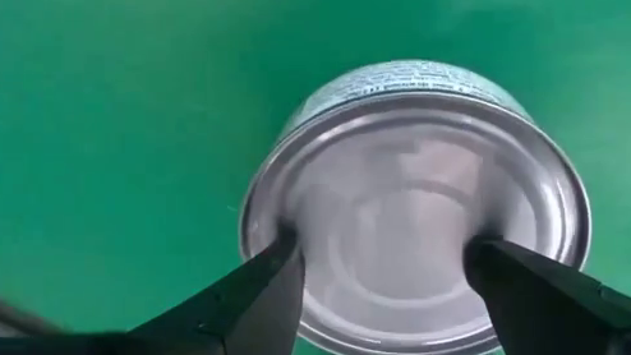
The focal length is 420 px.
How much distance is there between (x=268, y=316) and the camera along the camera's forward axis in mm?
77

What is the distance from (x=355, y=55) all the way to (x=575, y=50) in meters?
0.059

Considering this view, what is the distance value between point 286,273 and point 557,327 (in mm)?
52

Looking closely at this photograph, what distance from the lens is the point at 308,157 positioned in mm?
91

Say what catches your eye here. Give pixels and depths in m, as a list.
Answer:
- silver tin [414,216]: 0.096 m

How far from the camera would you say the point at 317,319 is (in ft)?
0.368

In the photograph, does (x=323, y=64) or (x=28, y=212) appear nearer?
(x=323, y=64)

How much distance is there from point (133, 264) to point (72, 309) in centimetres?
4.2

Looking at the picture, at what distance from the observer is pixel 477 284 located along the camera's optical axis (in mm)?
102

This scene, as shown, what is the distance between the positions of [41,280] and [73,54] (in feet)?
0.326

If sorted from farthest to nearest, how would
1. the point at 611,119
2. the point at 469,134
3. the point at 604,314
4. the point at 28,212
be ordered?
1. the point at 28,212
2. the point at 611,119
3. the point at 469,134
4. the point at 604,314

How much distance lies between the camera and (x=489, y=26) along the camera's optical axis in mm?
104

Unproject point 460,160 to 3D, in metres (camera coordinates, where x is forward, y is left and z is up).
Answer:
(0.088, -0.032, 0.004)

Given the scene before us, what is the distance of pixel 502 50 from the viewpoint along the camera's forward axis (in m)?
0.107

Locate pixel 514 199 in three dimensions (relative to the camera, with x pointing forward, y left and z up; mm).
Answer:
(91, -45, -5)

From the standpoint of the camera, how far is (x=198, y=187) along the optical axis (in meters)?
0.141

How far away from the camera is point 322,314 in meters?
0.112

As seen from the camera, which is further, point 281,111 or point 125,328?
point 125,328
